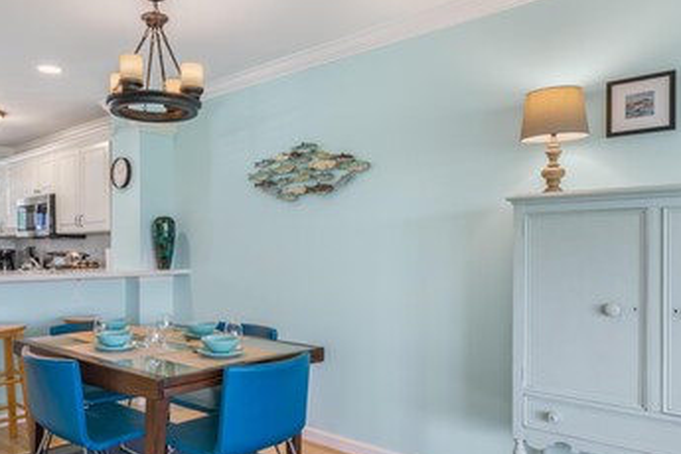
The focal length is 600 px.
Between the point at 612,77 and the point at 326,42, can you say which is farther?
the point at 326,42

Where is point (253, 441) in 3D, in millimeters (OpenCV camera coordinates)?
(-333, 810, 2208)

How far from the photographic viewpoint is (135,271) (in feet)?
14.4

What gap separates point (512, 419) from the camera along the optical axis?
281 cm

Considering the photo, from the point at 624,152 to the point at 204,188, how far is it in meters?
2.80

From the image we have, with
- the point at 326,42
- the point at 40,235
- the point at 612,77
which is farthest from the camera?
the point at 40,235

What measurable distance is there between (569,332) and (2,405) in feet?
11.1

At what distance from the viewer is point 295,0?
9.96ft

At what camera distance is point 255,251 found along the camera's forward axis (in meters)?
4.11

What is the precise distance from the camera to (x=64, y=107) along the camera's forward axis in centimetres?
476

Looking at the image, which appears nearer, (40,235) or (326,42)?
(326,42)

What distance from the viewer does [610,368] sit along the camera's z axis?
8.00 feet

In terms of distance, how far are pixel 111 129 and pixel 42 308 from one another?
67.6 inches

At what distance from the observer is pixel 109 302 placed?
431cm

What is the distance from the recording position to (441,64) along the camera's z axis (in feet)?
10.9

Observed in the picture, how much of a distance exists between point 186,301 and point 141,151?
123 cm

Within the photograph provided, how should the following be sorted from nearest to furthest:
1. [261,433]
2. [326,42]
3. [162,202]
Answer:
[261,433]
[326,42]
[162,202]

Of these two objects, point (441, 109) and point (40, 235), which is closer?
point (441, 109)

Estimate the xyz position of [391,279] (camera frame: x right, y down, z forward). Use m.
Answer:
(0.26, 0.30, 3.42)

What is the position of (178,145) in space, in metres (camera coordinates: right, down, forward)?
(-1.31, -0.65, 4.70)

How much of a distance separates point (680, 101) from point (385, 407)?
79.2 inches

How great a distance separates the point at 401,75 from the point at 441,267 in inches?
42.5

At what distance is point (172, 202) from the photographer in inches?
186
